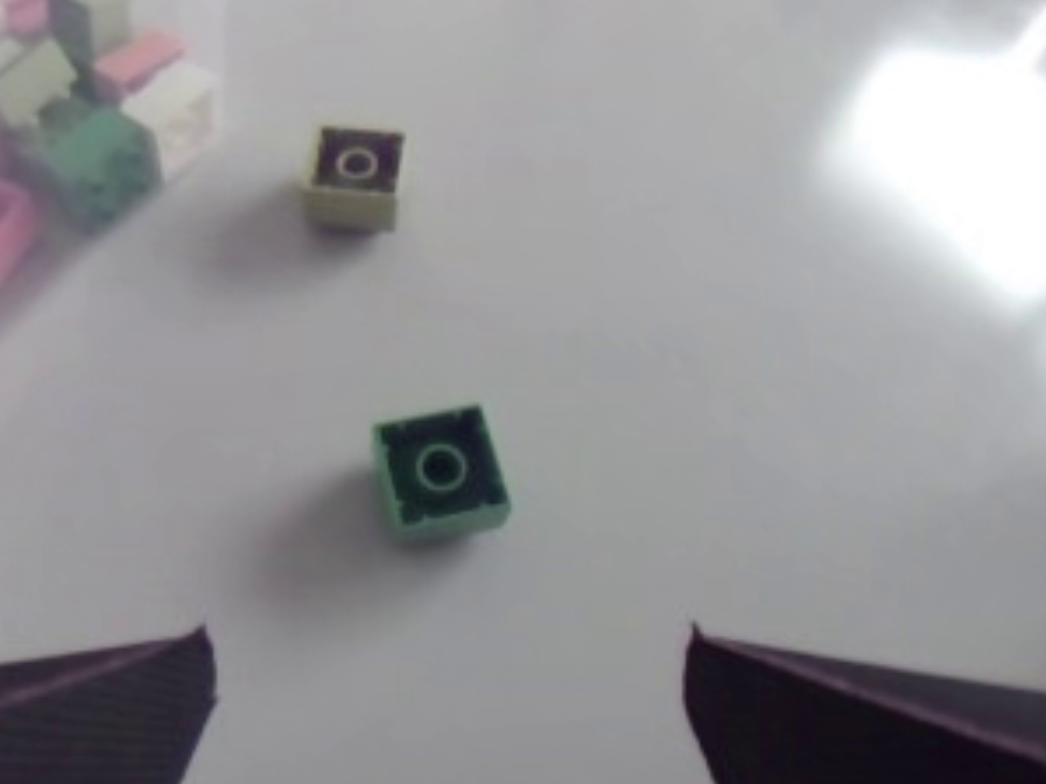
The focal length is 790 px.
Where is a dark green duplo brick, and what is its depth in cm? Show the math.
Pixel: (446, 491)
Opposite edges: (427, 414), (451, 534)
Span in the image = √((451 − 427)² + (534 − 414)²) = 122 px
Real span ≈ 3.4 cm
Depth = focal length × real span ÷ span in the image = 790 × 3.4 ÷ 122 = 22.0 cm
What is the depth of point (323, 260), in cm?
26.1
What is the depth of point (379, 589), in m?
0.221
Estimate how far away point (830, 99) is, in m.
0.325
